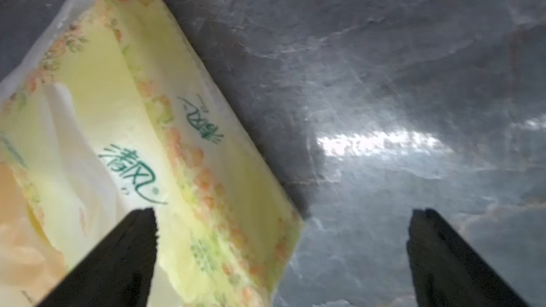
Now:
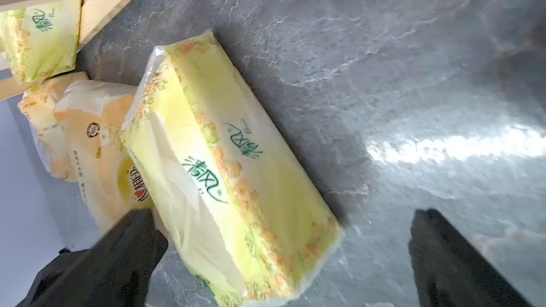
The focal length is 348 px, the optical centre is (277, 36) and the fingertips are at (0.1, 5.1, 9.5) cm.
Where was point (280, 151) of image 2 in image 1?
[239, 136]
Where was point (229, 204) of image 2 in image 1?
[172, 204]
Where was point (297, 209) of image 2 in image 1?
[264, 204]
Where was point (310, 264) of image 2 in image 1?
[280, 269]
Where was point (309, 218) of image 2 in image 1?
[275, 214]
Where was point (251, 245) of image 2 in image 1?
[201, 255]
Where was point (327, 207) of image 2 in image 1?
[289, 200]
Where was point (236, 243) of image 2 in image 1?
[176, 255]
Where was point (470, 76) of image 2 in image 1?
[481, 49]
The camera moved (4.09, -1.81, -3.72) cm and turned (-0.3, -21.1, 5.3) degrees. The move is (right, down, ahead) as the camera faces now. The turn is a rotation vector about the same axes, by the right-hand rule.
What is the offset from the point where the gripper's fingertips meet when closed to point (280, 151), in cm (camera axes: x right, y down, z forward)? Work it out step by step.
In image 1: (239, 136)
Lens distortion: small
With the camera's turn undone = (239, 136) rotated by (0.3, 21.1, -5.3) degrees = (379, 134)
Parallax in x = 379 - 280 = 99 px
Pixels from centre = 379 - 277 = 102 px
Depth = (focal length × move right - pixels from centre × move ahead) / parallax = (348 × 4.09 - 102 × (-3.72)) / 99 = (1423.32 - (-379.44)) / 99 = 1802.76 / 99 = 18.2 cm
Right of the camera ≈ 0.2 cm
Down from the camera ≈ 5.6 cm
From the fingertips = (right, down, depth) - fingertips = (0.2, 5.6, 18.2) - (0.1, 5.1, 9.5) = (0.1, 0.5, 8.7) cm
Between the fingers? no
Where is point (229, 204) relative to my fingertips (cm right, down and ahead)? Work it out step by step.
In image 1: (172, 204)
Lens distortion: small
With the camera's turn undone = (172, 204) rotated by (0.3, 21.1, -5.3) degrees = (318, 199)
Parallax in x = 318 - 229 = 89 px
Pixels from centre = 318 - 277 = 41 px
Depth = (focal length × move right - pixels from centre × move ahead) / parallax = (348 × 4.09 - 41 × (-3.72)) / 89 = (1423.32 - (-152.52)) / 89 = 1575.84 / 89 = 17.7 cm
Right of the camera ≈ -2.4 cm
Down from the camera ≈ 7.9 cm
From the fingertips = (right, down, depth) - fingertips = (-2.4, 7.9, 17.7) - (0.1, 5.1, 9.5) = (-2.5, 2.8, 8.2) cm
Between the fingers? no
